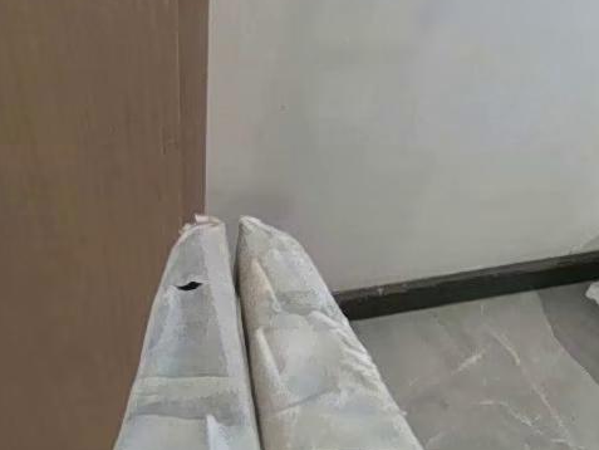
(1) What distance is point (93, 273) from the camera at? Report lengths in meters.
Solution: 0.456 meters
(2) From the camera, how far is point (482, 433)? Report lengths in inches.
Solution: 33.7 inches
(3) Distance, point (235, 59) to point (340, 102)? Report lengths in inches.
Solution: 4.1 inches
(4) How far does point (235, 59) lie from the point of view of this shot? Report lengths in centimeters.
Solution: 58.5 centimeters
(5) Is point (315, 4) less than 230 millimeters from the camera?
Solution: No
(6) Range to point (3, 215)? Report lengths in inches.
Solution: 15.6 inches
